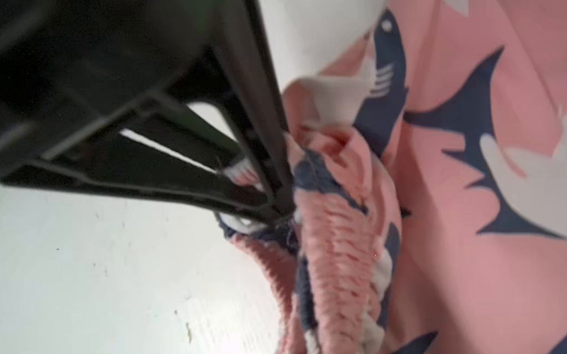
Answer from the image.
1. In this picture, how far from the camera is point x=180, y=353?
Maybe 20 cm.
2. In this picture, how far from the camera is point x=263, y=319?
Maybe 19 cm.
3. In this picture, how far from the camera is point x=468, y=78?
Maybe 19 cm.
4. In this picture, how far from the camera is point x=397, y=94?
Maybe 17 cm.
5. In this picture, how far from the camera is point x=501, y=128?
Maybe 17 cm.
